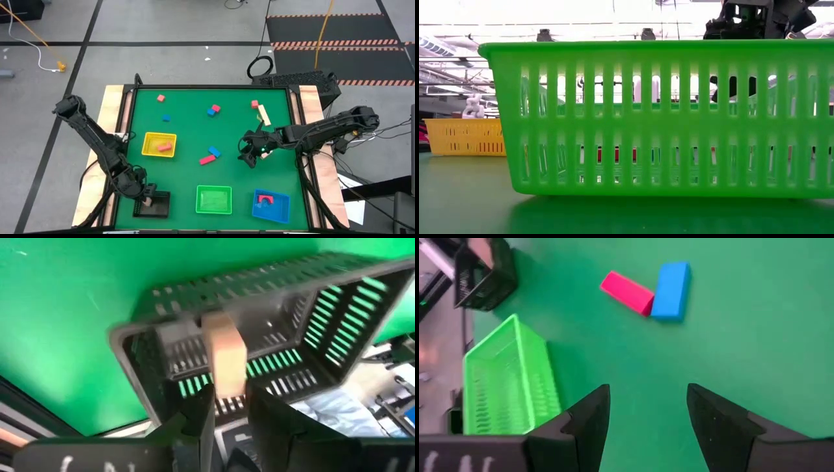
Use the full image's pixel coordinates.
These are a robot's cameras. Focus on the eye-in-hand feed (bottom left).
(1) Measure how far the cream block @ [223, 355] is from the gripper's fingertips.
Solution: 27 mm
